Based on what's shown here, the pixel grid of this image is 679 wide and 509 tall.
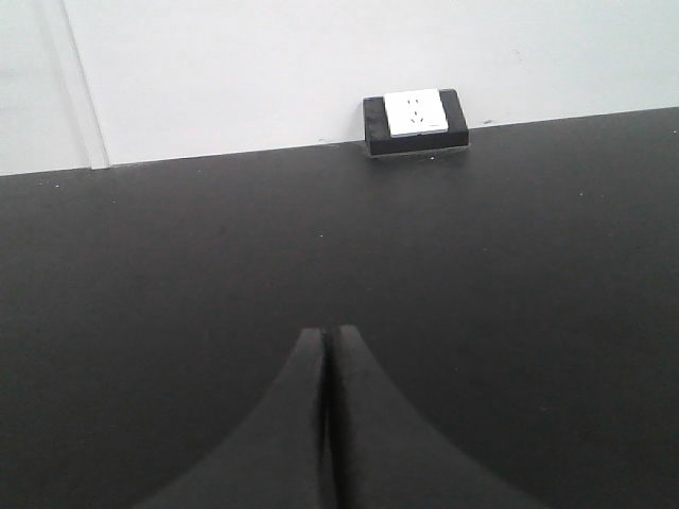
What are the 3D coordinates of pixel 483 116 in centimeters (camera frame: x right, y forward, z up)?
(25.5, 87.3, 18.9)

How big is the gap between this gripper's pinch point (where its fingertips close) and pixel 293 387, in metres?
0.032

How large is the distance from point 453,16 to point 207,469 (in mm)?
837

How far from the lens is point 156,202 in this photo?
0.674 meters

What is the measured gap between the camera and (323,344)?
0.109 meters

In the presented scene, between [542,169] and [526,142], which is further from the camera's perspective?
[526,142]

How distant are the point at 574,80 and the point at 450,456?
2.990 feet

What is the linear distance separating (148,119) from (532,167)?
57.7 cm

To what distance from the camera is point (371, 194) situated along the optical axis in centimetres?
64.4

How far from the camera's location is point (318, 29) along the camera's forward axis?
2.604ft

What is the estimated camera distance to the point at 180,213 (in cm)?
63.4

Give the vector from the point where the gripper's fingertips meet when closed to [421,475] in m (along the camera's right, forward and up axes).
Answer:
(0.011, -0.056, 0.000)

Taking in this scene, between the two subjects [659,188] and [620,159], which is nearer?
[659,188]

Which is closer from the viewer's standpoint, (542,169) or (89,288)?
(89,288)

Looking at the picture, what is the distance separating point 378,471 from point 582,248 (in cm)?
47.2

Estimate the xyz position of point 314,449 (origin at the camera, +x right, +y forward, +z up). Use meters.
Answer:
(-0.002, 0.073, -0.031)

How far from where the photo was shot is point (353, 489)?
72 mm

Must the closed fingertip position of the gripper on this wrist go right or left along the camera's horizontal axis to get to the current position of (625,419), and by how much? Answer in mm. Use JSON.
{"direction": "right", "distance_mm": 168}

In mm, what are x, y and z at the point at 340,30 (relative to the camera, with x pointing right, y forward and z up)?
(15, 796, 303)

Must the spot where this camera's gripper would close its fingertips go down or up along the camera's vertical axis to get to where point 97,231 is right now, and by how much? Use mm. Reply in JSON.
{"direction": "up", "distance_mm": 28}

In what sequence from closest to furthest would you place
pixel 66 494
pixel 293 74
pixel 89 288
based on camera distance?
pixel 66 494, pixel 89 288, pixel 293 74

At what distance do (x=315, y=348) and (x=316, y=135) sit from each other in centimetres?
78.6

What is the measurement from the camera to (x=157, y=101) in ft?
2.688

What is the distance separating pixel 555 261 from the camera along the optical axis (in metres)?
0.463

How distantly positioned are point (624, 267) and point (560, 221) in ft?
0.329

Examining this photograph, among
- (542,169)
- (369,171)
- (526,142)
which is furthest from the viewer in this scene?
(526,142)

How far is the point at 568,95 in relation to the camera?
86.5 centimetres
